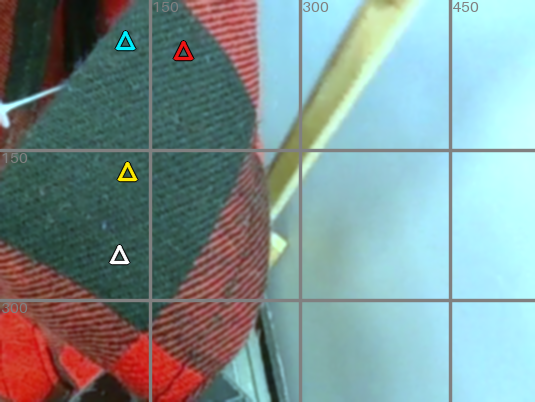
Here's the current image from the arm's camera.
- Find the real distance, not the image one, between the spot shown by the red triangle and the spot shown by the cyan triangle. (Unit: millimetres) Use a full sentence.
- As the crow flies, the spot shown by the red triangle to the spot shown by the cyan triangle is 7 mm.
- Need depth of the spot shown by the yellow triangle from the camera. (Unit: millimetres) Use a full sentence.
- The image puts the spot shown by the yellow triangle at a depth of 78 mm.
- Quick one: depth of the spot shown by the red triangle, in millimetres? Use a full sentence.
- From the lens, the spot shown by the red triangle is about 81 mm away.
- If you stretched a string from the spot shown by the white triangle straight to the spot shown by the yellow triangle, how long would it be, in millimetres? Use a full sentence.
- The real-world distance between the spot shown by the white triangle and the spot shown by the yellow triangle is approximately 11 mm.
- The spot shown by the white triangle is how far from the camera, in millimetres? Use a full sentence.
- The spot shown by the white triangle appears at a camera distance of 77 mm.
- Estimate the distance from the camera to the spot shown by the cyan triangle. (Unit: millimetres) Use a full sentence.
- The depth of the spot shown by the cyan triangle is 79 mm.
